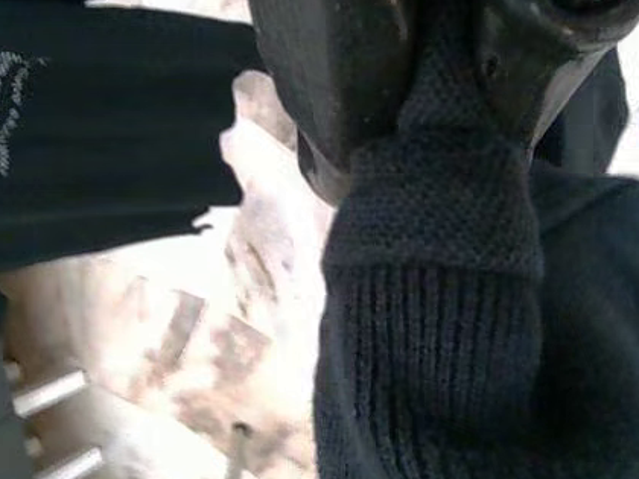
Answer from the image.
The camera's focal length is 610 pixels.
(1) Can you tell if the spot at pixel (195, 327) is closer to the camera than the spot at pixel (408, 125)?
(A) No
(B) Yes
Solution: A
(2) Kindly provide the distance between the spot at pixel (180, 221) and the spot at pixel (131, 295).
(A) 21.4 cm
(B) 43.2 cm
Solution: B
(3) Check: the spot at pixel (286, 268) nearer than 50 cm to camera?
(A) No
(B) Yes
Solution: A
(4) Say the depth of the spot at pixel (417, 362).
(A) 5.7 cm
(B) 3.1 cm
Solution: A
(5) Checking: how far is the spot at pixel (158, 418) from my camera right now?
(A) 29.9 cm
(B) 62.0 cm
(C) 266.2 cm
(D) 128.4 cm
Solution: D
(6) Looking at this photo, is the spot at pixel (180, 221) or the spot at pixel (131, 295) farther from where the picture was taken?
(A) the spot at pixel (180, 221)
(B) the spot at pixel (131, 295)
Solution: B
